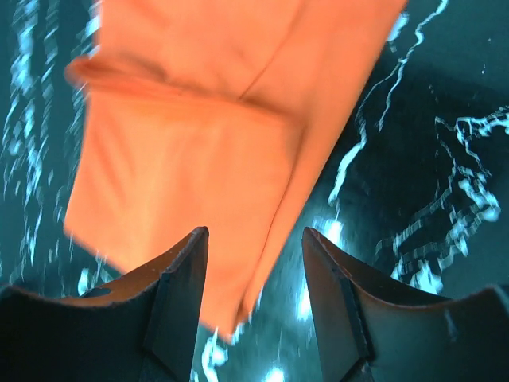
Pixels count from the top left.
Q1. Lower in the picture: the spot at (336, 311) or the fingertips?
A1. the spot at (336, 311)

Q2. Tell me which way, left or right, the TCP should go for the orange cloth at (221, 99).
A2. left

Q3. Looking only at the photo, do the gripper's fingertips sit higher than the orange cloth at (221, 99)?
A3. no

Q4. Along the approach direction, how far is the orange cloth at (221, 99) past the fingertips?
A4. 4.8 inches

